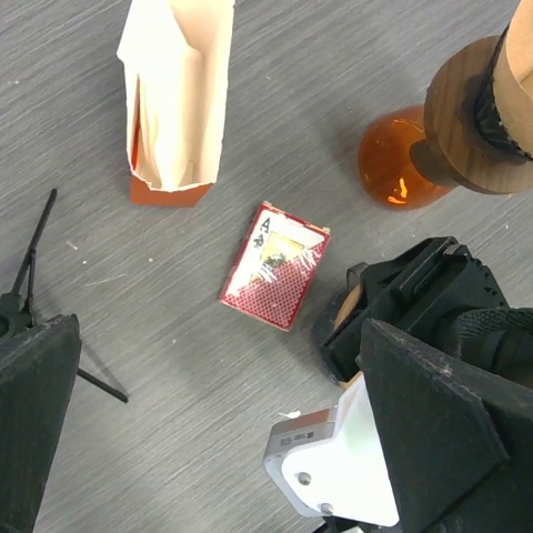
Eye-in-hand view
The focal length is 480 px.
Please estimate the fingertips' distance from the orange vessel.
=> 12.0 in
